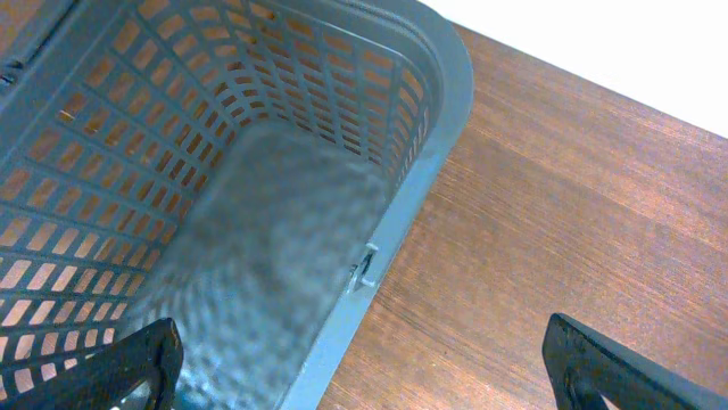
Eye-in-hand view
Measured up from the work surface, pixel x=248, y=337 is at 3 cm.
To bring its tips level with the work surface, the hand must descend 38 cm.
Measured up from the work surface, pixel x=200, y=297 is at 3 cm.
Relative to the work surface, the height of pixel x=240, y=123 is 5 cm.
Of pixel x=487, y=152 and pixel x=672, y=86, pixel x=487, y=152 is lower.
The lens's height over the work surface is 48 cm.
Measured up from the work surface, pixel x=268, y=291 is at 3 cm.
